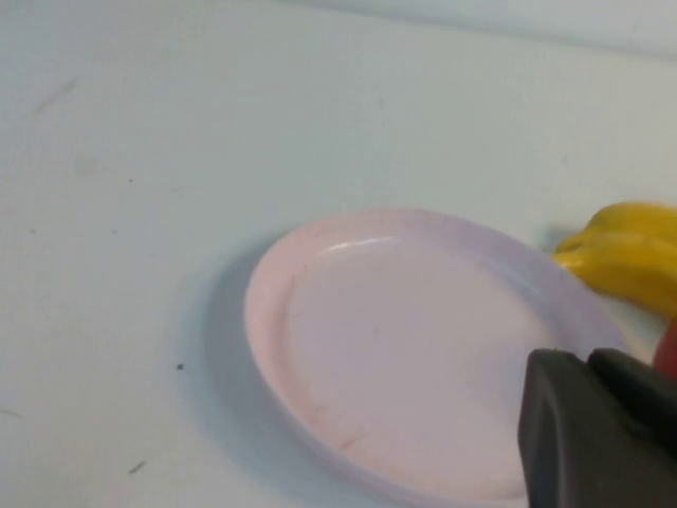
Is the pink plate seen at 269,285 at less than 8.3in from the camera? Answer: No.
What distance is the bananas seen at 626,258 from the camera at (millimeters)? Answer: 360mm.
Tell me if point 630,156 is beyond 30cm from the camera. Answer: Yes.
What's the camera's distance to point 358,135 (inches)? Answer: 19.0in.
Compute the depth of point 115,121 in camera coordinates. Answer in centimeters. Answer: 44.2cm.
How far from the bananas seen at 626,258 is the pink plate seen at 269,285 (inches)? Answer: 7.9in.
